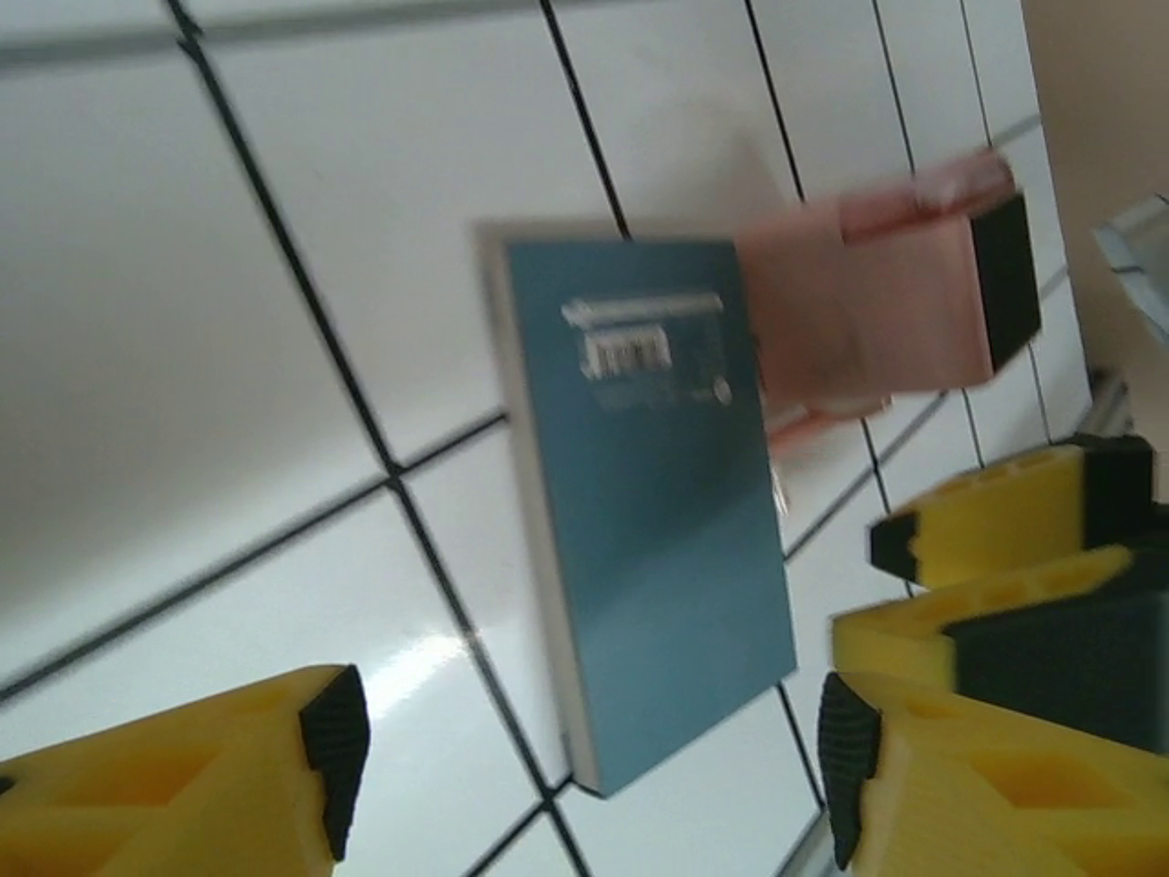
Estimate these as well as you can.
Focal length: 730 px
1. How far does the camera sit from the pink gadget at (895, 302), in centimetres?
Roughly 21.0 cm
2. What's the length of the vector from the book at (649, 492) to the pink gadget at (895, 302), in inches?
Roughly 3.6 in
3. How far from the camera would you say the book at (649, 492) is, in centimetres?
Roughly 20.6 cm
